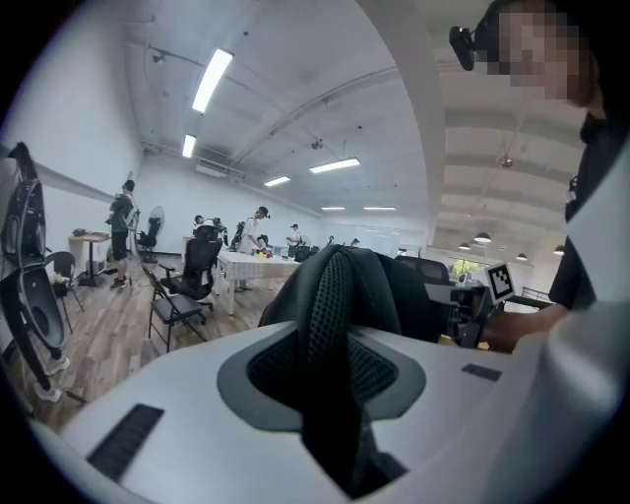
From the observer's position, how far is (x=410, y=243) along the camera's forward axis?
17.713 ft

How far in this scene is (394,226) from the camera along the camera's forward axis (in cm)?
565.0

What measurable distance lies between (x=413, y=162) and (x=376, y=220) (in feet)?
9.681

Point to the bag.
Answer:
(340, 285)

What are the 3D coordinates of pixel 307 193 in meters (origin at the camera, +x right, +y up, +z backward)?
(-0.451, 2.576, -6.417)

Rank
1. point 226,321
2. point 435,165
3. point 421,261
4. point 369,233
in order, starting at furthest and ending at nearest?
point 369,233
point 226,321
point 435,165
point 421,261

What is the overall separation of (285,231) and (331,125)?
15.427 feet

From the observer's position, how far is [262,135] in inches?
115.31

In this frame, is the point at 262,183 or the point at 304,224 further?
the point at 304,224

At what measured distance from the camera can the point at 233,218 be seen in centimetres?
490.9

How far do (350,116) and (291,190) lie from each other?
4.304 m

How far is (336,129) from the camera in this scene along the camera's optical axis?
2696 mm

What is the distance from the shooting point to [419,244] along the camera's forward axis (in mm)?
5276

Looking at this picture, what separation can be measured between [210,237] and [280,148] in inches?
140.87

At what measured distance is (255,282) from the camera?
11.050 ft

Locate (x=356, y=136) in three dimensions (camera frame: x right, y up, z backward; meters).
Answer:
(0.876, 2.567, -2.797)

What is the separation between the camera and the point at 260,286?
3.095 metres

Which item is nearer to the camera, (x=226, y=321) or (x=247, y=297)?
(x=226, y=321)
